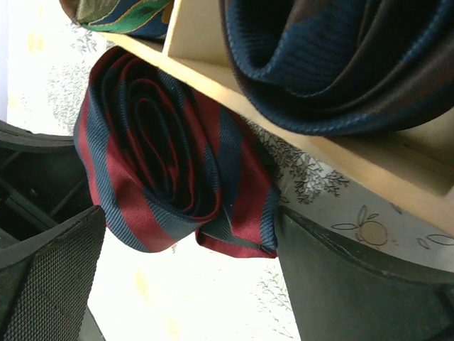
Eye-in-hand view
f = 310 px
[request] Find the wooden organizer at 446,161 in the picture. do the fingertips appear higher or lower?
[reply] lower
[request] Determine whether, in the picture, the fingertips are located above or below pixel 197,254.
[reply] above
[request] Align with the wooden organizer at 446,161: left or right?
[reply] right
